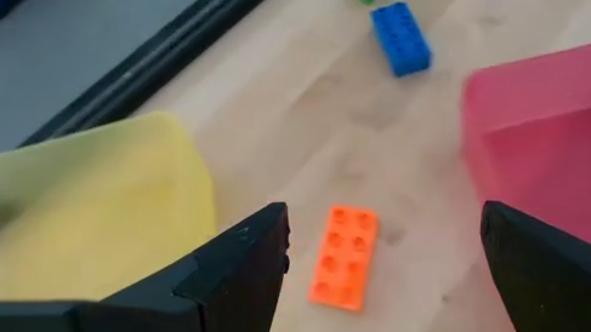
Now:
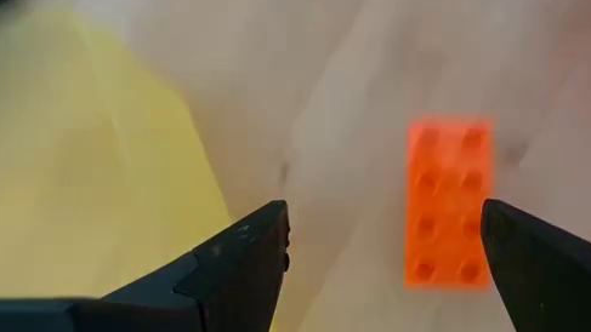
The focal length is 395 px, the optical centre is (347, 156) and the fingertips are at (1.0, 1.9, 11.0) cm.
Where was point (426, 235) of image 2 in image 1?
[327, 266]
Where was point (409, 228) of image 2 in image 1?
[318, 260]
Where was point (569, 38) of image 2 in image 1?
[431, 179]
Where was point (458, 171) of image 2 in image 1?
[351, 234]
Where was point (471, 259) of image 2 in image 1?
[349, 285]
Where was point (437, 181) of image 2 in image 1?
[338, 237]
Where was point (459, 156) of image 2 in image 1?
[353, 226]
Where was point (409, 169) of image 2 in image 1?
[325, 229]
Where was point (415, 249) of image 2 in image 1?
[319, 273]
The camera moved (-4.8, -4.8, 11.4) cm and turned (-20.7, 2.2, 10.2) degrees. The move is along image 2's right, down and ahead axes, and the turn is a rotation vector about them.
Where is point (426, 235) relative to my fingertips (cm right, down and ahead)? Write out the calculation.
Match in image 1: (327, 266)
Lens distortion: small
Without the rotation = (327, 266) rotated by (20.7, -2.2, -10.2) degrees = (319, 124)
Disparity in y = 124 − 235 = -111 px
Pixels from centre = 124 − 156 = -32 px
Depth = (focal length × move down − pixels from centre × move ahead) / disparity = (395 × (-4.8) − (-32) × 11.4) / (-111) = (-1896 − (-364.8)) / (-111) = -1531.2 / (-111) = 13.8 cm
Right of the camera = (x − centre x) × depth / focal length = (426 − 347) × 13.8 / 395 = 2.8 cm
Down from the camera = (y − centre y) × depth / focal length = (235 − 156) × 13.8 / 395 = 2.8 cm
Offset = (right, down, depth) − fingertips = (2.8, 2.8, 13.8) − (1.0, 1.9, 11.0) = (1.8, 0.9, 2.8) cm
Between the fingers? no
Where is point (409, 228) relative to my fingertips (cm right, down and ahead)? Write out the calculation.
Match in image 1: (318, 260)
Lens distortion: small
Without the rotation = (318, 260) rotated by (20.7, -2.2, -10.2) degrees = (310, 120)
Disparity in y = 120 − 228 = -108 px
Pixels from centre = 120 − 156 = -36 px
Depth = (focal length × move down − pixels from centre × move ahead) / disparity = (395 × (-4.8) − (-36) × 11.4) / (-108) = (-1896 − (-410.4)) / (-108) = -1485.6 / (-108) = 13.8 cm
Right of the camera = (x − centre x) × depth / focal length = (409 − 347) × 13.8 / 395 = 2.2 cm
Down from the camera = (y − centre y) × depth / focal length = (228 − 156) × 13.8 / 395 = 2.5 cm
Offset = (right, down, depth) − fingertips = (2.2, 2.5, 13.8) − (1.0, 1.9, 11.0) = (1.2, 0.6, 2.8) cm
Between the fingers? no
